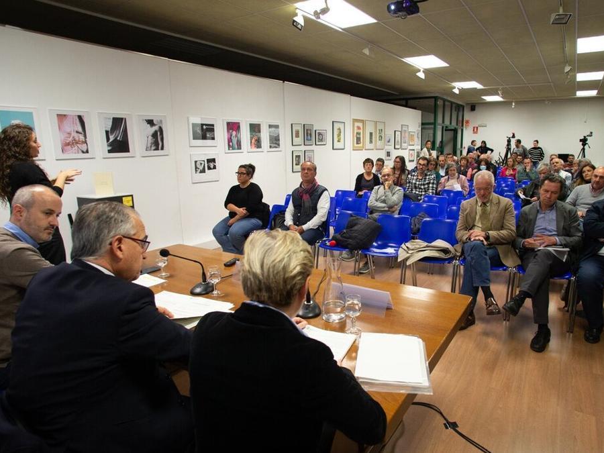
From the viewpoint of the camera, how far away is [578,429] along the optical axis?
205cm

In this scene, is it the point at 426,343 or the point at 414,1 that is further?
the point at 414,1

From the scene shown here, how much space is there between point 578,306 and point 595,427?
197 centimetres

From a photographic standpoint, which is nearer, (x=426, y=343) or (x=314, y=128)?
(x=426, y=343)

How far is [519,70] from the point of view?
27.2ft

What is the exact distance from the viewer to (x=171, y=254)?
8.31ft

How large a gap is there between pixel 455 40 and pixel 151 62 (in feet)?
14.7

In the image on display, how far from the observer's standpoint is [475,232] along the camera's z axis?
3392mm

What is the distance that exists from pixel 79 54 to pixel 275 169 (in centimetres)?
340

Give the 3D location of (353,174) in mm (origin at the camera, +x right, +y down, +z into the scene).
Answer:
(1287, -1274, 9499)

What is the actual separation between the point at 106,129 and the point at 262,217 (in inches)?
81.9

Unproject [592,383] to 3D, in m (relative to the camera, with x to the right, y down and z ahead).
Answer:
(1.94, 1.05, 2.42)

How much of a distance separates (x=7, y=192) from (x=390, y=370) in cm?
318

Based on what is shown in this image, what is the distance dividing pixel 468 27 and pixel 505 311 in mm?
4120

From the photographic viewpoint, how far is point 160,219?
5.48 meters

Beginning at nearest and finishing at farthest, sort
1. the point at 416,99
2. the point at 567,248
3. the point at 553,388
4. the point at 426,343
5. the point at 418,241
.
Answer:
the point at 426,343 → the point at 553,388 → the point at 567,248 → the point at 418,241 → the point at 416,99

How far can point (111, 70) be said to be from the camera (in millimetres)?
4833

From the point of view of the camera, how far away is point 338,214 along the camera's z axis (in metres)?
4.53

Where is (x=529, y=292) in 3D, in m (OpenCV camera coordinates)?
(1.83, 0.53, 2.96)

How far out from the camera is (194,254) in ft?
9.26

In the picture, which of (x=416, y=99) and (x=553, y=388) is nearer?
(x=553, y=388)

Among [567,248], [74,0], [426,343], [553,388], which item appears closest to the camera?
[426,343]

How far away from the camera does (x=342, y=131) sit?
8825 mm
